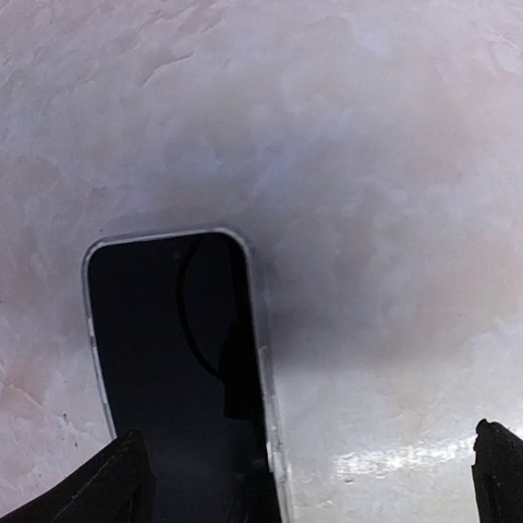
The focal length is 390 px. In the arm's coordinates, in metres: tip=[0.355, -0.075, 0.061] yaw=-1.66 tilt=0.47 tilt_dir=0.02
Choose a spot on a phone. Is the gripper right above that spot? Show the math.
Phone: pixel (169, 300)
Going straight down, the gripper lands at: (318, 389)
Error right in the picture ≈ -0.056 m
Error up in the picture ≈ 0.037 m
Picture right, in the arm's axes = (cos(yaw), sin(yaw)) = (cos(-1.66), sin(-1.66)) = (-0.089, -0.996)
Picture up, in the arm's axes = (-sin(yaw), cos(yaw)) = (0.996, -0.089)
Move = error right × picture right + error up × picture up = -0.056 × (-0.089, -0.996) + 0.037 × (0.996, -0.089) = (0.042, 0.052) m
New position = tip + move = (0.355, -0.075) + (0.042, 0.052) = (0.397, -0.023) m
Distance to move = √(0.042² + 0.052²) = 0.067 m
Lined up (within 0.02 m)? 0.067 ≥ 0.02, so no
